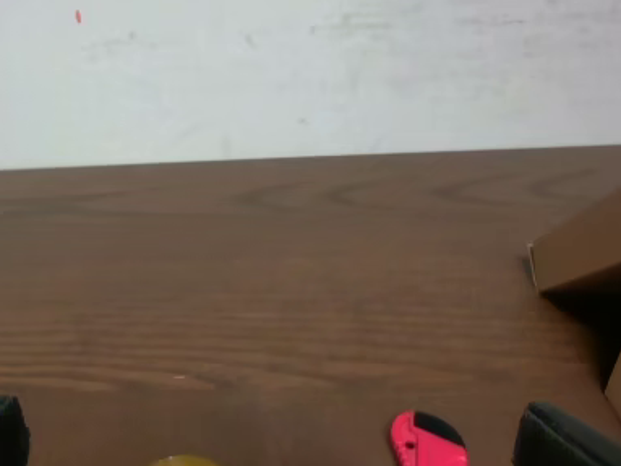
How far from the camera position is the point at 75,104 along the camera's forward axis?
552 mm

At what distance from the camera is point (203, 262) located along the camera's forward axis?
0.43 m

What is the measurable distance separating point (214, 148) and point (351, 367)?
33.9cm

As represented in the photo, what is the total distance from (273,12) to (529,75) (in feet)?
0.89

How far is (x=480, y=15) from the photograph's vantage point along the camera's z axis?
530 millimetres

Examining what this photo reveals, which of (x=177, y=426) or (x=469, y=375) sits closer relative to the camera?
(x=177, y=426)

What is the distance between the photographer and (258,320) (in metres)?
0.37

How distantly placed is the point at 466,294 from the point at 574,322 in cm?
7.1

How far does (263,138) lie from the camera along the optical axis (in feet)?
1.92

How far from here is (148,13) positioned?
509 millimetres

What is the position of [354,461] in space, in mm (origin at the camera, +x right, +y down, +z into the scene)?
(22, 119, 274)

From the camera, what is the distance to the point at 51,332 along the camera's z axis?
1.171ft

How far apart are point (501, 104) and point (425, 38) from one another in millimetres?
113

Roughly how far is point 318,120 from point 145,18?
0.20m

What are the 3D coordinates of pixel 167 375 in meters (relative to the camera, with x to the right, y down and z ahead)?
(-0.090, 0.090, 0.324)

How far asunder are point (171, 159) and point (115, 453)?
38.0 centimetres

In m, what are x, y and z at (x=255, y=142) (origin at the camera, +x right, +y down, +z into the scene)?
(-0.063, -0.101, 0.586)

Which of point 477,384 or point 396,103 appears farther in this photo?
point 396,103

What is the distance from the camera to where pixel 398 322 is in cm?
36.8

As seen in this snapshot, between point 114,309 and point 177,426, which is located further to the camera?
point 114,309

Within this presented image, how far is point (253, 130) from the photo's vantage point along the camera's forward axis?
57.9cm

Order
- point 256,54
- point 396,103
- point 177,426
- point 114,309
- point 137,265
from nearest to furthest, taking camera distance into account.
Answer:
point 177,426, point 114,309, point 137,265, point 256,54, point 396,103

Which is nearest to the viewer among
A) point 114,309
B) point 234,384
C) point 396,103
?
point 234,384
